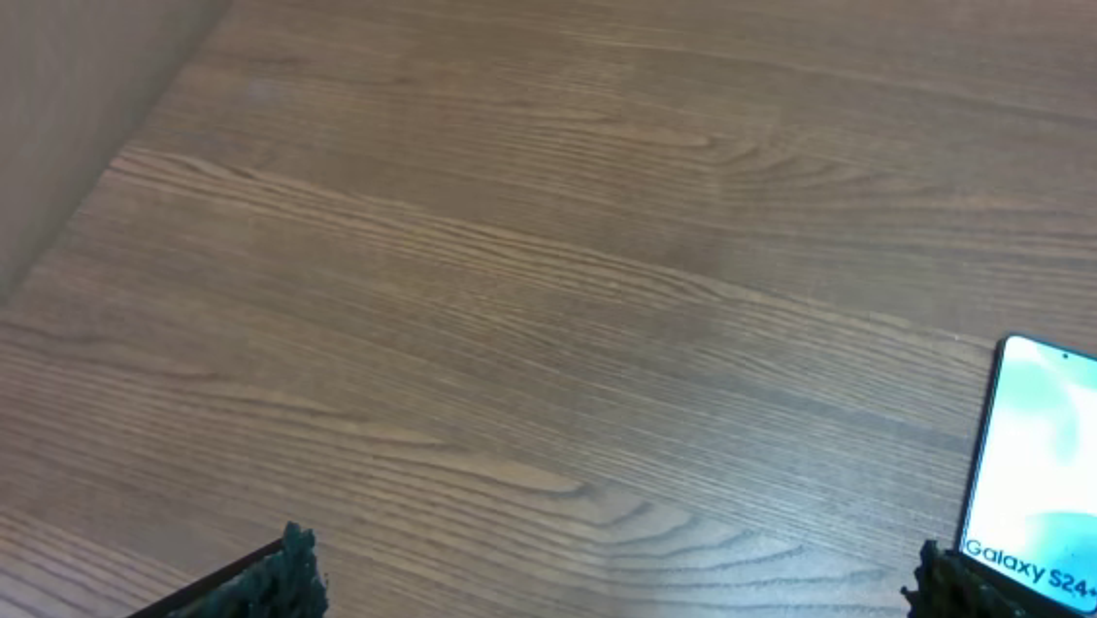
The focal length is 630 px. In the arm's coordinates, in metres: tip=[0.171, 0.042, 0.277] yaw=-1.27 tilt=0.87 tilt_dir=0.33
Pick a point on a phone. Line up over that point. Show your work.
Phone: pixel (1037, 521)
Going straight down, the gripper lands at: (633, 615)
Error right in the image ≈ 0.232 m
Error up in the image ≈ 0.050 m
Image right, in the arm's axes = (cos(yaw), sin(yaw)) = (cos(-1.27), sin(-1.27)) = (0.296, -0.955)
Image up, in the arm's axes = (-sin(yaw), cos(yaw)) = (0.955, 0.296)
Move = error right × image right + error up × image up = 0.232 × (0.296, -0.955) + 0.050 × (0.955, 0.296) = (0.116, -0.207) m
Target = tip + move = (0.171, 0.042) + (0.116, -0.207) = (0.287, -0.165) m
Distance to move = √(0.116² + (-0.207)²) = 0.237 m
Already lined up (within 0.02 m)? 0.237 ≥ 0.02, so no
